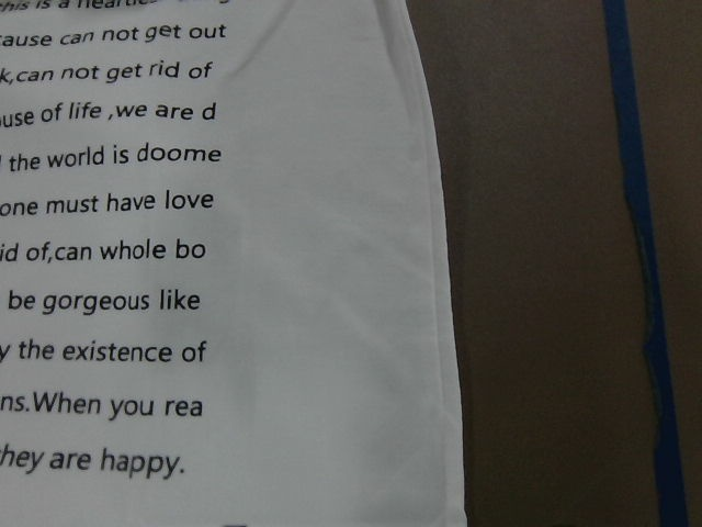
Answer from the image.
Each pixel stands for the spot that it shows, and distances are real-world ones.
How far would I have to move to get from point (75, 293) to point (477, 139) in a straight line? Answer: 7.6 inches.
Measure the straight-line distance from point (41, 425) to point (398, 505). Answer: 6.0 inches.
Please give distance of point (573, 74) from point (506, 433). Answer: 6.4 inches.
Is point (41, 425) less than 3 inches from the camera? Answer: No.
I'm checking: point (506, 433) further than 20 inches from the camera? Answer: No.
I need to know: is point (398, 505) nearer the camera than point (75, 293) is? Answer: Yes.
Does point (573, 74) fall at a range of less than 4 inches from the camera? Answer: No.
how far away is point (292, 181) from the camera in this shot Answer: 9.1 inches.
